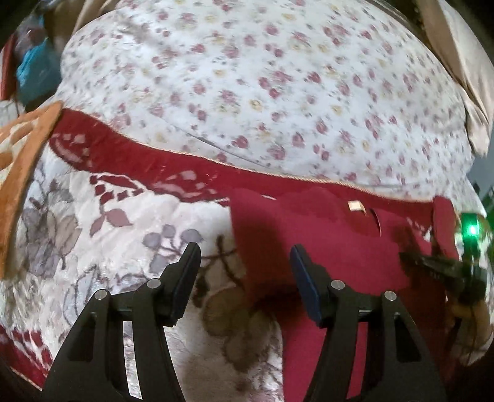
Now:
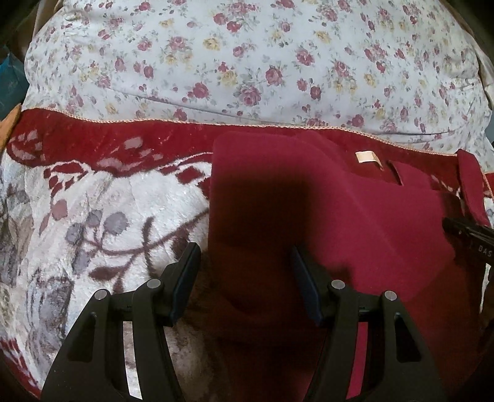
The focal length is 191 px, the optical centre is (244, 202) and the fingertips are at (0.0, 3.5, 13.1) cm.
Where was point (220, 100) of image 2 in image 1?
[255, 152]
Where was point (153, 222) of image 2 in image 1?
[223, 239]
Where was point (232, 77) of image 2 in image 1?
[268, 136]
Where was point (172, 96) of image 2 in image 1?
[219, 141]
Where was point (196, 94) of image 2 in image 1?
[238, 144]
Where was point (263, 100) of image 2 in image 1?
[287, 157]
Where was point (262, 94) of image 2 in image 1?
[287, 153]
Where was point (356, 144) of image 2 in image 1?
[349, 195]
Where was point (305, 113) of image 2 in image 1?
[315, 169]
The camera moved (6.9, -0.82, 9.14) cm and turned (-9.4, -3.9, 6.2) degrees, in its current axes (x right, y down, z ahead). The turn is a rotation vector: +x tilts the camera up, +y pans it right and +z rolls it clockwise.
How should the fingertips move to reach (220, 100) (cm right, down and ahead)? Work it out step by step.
Same point in image 1: (255, 152)
Lens distortion: too large to triangulate
Estimated depth ≈ 25.4 cm
Right of the camera ≈ -3.6 cm
Down from the camera ≈ -15.2 cm
From the fingertips = (right, down, depth) - fingertips = (-3.6, -15.2, 25.4) - (0.0, 3.5, 13.1) = (-3.6, -18.7, 12.3) cm
Between the fingers? no
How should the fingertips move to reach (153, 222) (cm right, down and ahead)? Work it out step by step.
Same point in image 1: (223, 239)
Lens distortion: too large to triangulate
Estimated depth ≈ 14.6 cm
Right of the camera ≈ -7.6 cm
Down from the camera ≈ 1.6 cm
From the fingertips = (right, down, depth) - fingertips = (-7.6, 1.6, 14.6) - (0.0, 3.5, 13.1) = (-7.6, -1.9, 1.5) cm
Between the fingers? no
